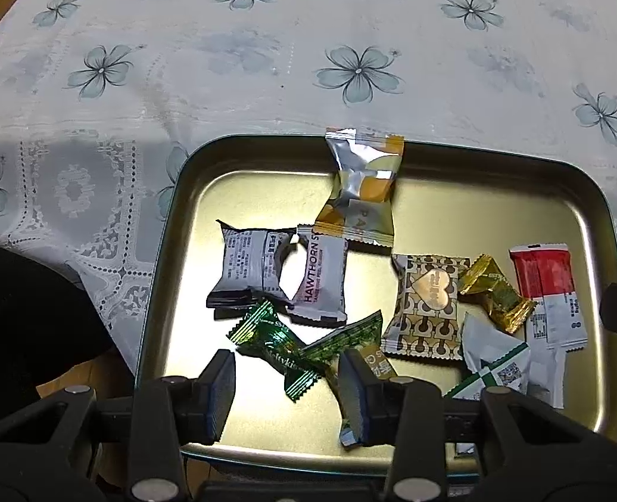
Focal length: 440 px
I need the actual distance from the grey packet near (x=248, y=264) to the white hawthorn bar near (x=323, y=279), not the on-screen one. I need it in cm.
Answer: 4.7
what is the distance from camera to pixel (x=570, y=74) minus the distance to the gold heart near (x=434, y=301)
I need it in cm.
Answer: 11.8
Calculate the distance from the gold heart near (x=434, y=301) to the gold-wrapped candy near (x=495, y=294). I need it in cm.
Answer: 4.2
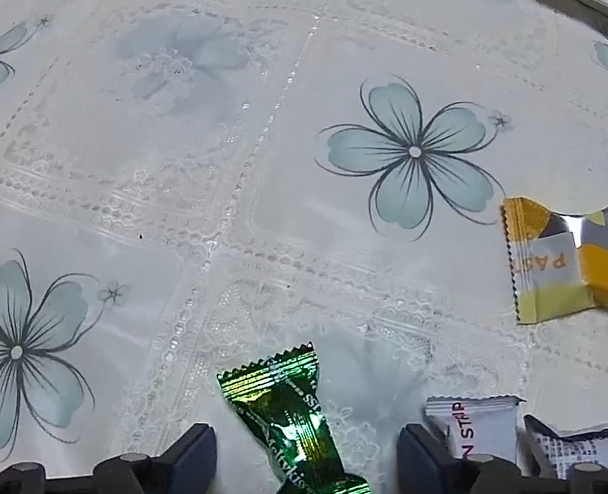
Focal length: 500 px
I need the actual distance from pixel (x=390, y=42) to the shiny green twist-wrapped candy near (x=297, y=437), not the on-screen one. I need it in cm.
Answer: 18.6
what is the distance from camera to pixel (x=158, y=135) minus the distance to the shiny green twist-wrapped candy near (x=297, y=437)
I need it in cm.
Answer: 5.6
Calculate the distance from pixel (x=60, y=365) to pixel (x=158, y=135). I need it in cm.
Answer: 10.3
